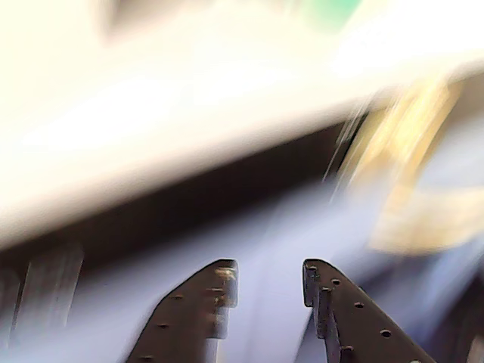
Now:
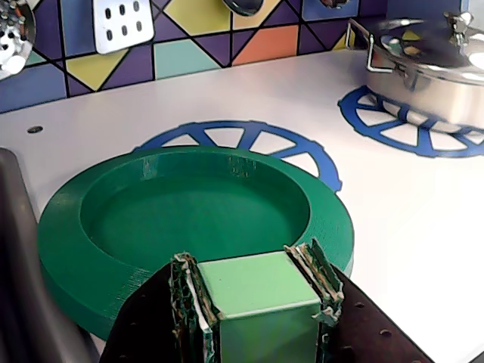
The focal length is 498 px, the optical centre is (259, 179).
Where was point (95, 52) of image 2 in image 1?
out of view
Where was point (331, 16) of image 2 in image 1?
out of view
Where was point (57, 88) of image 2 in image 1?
out of view
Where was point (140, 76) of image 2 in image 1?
out of view
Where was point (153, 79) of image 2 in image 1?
out of view
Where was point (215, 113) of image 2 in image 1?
out of view
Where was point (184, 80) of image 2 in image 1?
out of view
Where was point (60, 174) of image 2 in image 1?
out of view
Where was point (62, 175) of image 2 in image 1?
out of view
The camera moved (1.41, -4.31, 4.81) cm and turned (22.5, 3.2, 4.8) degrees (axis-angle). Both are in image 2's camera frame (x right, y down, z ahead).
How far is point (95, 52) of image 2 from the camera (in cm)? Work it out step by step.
In image 1: out of view, so can't triangulate
Estimated depth ≈ 30.1 cm
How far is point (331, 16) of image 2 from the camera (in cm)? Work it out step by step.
In image 1: out of view, so can't triangulate
Estimated depth ≈ 38.0 cm
